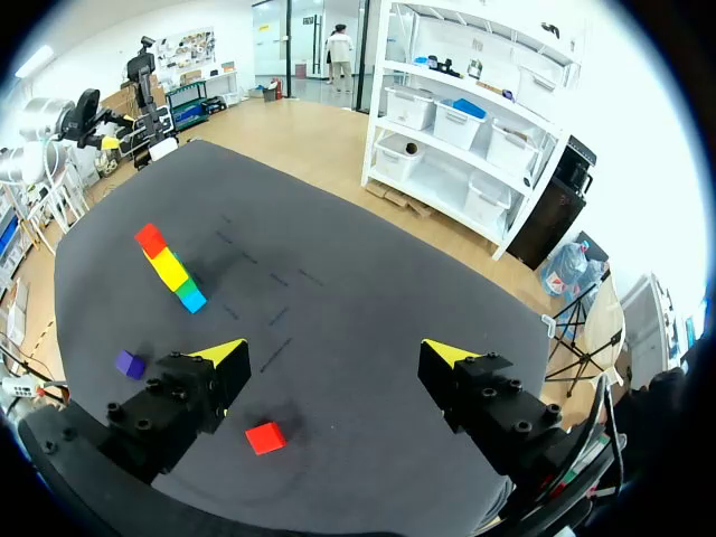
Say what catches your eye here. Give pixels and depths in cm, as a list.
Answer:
- loose red cube (265,437): 18.0 cm

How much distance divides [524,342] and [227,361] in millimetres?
402

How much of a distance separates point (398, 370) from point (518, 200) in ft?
5.167

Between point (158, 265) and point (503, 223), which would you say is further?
point (503, 223)

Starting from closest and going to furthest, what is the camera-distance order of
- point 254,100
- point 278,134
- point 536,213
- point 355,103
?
1. point 536,213
2. point 278,134
3. point 355,103
4. point 254,100

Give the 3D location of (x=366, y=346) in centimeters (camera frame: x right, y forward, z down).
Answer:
(2.8, 28.4, 10.7)

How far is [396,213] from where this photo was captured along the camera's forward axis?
154.0cm

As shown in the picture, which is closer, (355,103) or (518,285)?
(518,285)

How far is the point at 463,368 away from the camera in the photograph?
0.069 meters

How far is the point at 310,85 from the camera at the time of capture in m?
3.358

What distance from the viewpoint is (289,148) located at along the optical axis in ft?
6.694

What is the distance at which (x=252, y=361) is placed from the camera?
0.848 feet

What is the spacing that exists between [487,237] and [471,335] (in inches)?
49.42

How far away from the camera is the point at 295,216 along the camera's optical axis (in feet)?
1.396

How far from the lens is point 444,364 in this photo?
0.081 m

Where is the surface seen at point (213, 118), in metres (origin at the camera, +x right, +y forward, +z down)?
(-2.013, 2.745, -2.212)

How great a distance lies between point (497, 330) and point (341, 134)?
2.498 m

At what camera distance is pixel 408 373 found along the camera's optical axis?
10.32 inches
